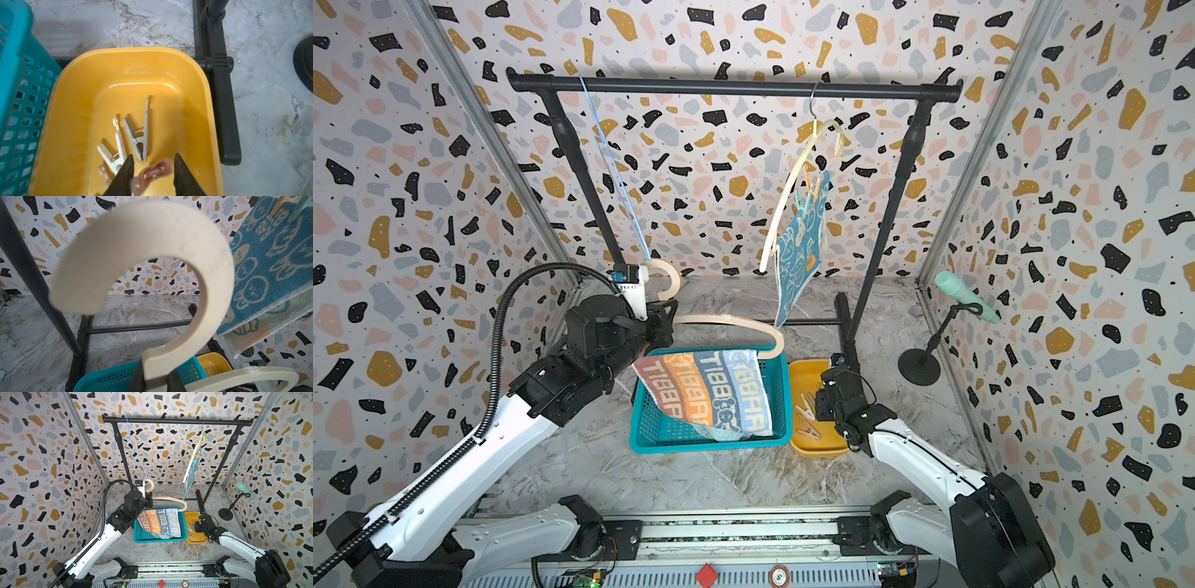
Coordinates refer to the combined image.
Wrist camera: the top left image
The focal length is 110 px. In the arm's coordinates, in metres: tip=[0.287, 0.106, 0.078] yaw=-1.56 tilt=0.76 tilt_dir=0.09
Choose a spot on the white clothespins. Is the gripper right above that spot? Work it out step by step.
White clothespins: at (145, 125)
Spot straight below the gripper: (157, 150)
Error right in the picture ≈ -0.017 m
Error up in the picture ≈ 0.030 m
Picture right, in the arm's axes = (cos(yaw), sin(yaw)) = (cos(-1.56), sin(-1.56)) = (0.011, -1.000)
Picture up, in the arm's axes = (-sin(yaw), cos(yaw)) = (1.000, 0.011)
Move = error right * picture right + error up * picture up = -0.017 * (0.011, -1.000) + 0.030 * (1.000, 0.011) = (0.030, 0.017) m
Target = tip + move = (0.287, 0.106) + (0.030, 0.017) = (0.317, 0.123) m
Distance to move = sqrt(0.030^2 + 0.017^2) = 0.034 m
Lined up (within 0.02 m)? 0.034 >= 0.02, so no
